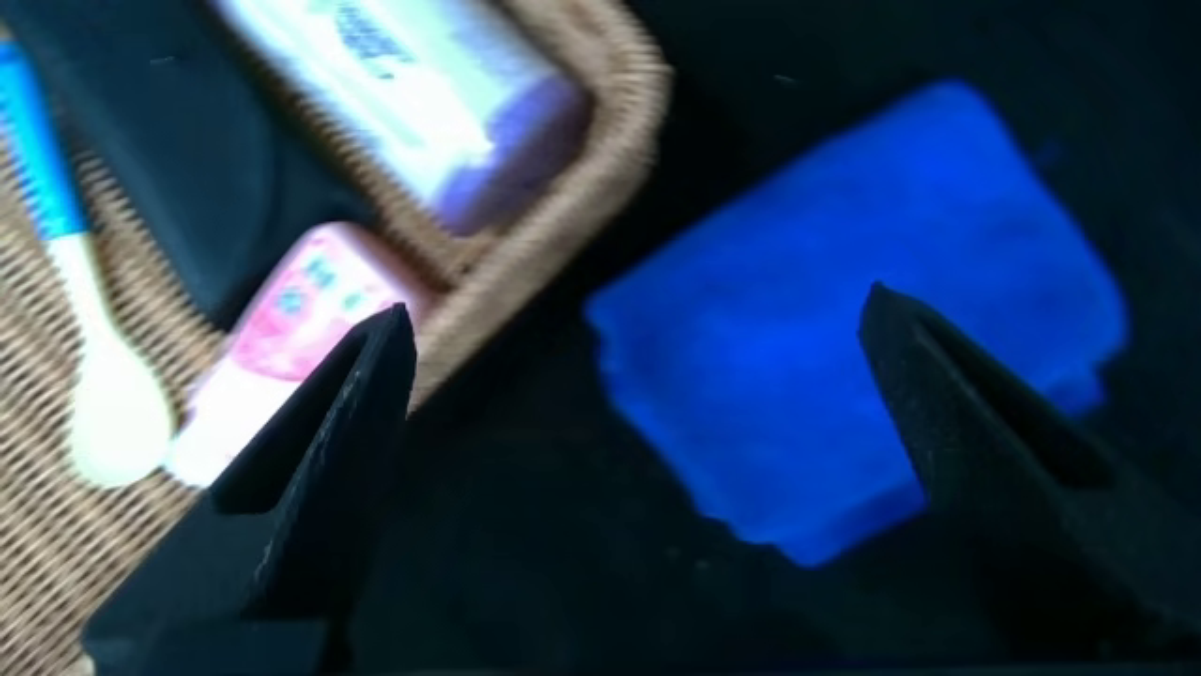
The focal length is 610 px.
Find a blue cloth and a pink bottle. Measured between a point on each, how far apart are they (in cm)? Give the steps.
Blue cloth: at (914, 207), depth ≈ 20.0 cm
Pink bottle: at (340, 278), depth ≈ 21.1 cm
Difference in the image plane ≈ 19.6 cm
Depth difference = 21.1 - 20.0 = 1.1 cm
Straight-line distance = √(difference in the image plane² + depth difference²) = √(19.6² + 1.1²) = 19.6 cm
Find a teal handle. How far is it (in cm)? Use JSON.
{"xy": [47, 181], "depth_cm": 24.0}
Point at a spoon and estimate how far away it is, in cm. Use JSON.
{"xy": [122, 419], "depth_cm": 24.9}
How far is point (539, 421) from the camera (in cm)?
24.5
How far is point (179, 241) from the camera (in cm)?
21.2
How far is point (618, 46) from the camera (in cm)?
16.8
